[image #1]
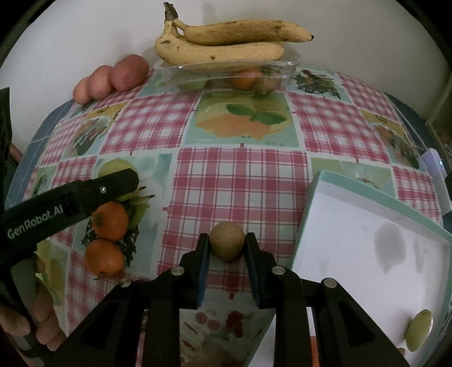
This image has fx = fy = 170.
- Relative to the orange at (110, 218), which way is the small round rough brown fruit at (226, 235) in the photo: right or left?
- Right
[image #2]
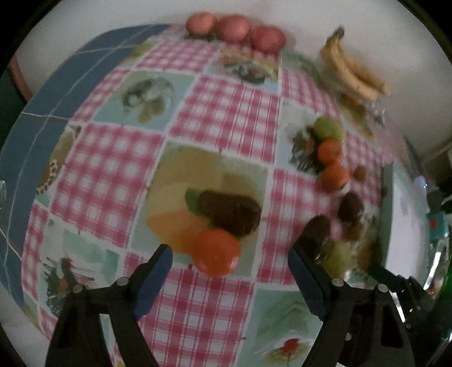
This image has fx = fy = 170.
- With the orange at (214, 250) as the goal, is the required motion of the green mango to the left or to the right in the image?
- Left
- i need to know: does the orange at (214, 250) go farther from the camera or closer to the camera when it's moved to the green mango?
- Farther
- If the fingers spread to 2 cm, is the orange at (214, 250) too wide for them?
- Yep
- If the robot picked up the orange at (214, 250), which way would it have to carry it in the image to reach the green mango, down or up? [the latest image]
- Up
